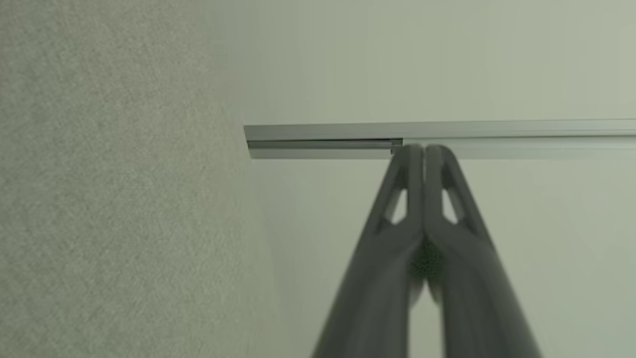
Question: depth of the point at <569, 217>
(in centimeters) Answer in JSON.
Answer: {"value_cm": 77.8}

Question: depth of the point at <92, 211>
(in centimeters) Answer in JSON.
Answer: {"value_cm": 25.6}

Question: depth of the point at <55, 285>
(in centimeters) Answer in JSON.
Answer: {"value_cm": 23.6}

Question: depth of the point at <583, 186>
(in centimeters) Answer in JSON.
Answer: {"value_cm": 74.3}

